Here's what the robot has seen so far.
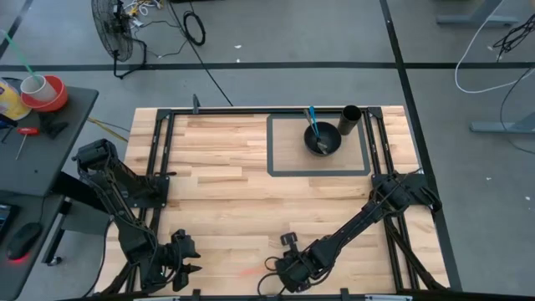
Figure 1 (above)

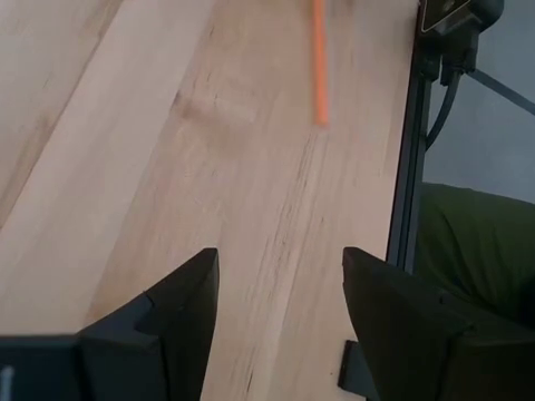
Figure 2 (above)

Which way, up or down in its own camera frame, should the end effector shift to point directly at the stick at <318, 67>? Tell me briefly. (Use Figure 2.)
That's a move up.
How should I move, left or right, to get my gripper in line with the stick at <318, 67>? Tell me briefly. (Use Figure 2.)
From what I can see, right.
